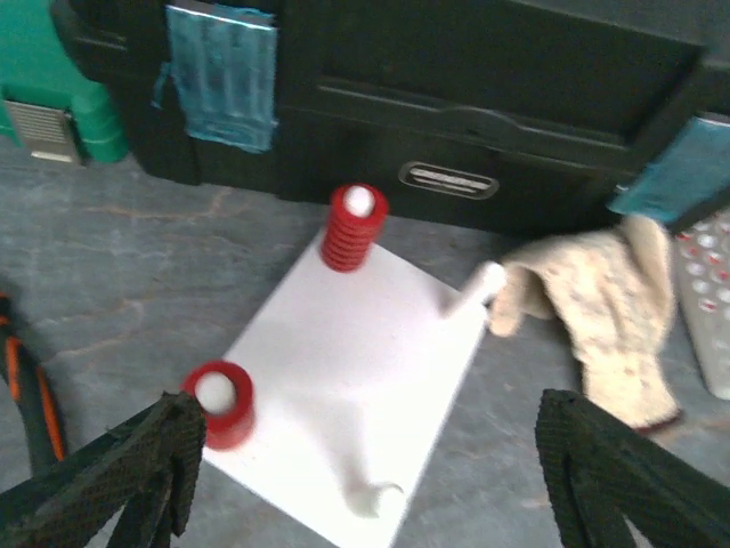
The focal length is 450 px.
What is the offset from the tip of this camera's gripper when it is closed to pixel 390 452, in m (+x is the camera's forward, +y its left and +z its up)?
(0.139, -0.009, -0.058)

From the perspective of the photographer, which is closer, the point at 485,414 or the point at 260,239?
the point at 485,414

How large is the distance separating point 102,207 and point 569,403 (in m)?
0.304

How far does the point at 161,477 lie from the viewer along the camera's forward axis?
0.089m

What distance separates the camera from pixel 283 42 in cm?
20.7

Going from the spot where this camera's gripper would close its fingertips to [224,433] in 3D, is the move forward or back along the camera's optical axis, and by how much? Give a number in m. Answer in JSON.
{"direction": "forward", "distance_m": 0.087}

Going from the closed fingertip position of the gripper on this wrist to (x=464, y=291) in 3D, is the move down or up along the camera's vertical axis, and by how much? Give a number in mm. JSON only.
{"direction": "up", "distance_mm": 26}

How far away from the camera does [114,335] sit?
251mm

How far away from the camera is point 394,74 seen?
8.76 inches

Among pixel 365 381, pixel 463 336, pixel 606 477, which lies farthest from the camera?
pixel 463 336

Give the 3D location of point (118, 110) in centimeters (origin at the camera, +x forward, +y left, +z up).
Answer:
(25.1, 14.5, 9.6)

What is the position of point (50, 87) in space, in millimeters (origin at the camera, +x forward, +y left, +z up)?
(263, 192, 115)

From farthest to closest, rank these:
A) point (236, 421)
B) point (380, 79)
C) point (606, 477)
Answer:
1. point (380, 79)
2. point (236, 421)
3. point (606, 477)

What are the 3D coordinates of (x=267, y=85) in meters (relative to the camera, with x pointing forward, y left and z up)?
(0.222, 0.052, 0.097)

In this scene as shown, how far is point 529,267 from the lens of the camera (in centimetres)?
26.4

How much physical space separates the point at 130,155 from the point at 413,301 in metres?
0.224

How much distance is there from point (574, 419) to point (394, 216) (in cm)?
25.4

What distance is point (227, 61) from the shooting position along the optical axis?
0.211 metres

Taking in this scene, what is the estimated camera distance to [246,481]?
21.8 cm

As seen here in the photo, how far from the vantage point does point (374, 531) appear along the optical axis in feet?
0.708

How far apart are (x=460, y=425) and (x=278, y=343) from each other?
4.57 inches

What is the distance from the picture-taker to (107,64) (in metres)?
0.218

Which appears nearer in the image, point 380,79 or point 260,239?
point 380,79

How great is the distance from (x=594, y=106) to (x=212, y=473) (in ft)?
0.885

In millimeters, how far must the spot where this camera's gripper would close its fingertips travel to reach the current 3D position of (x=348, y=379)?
156

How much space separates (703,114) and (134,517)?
28.0 centimetres
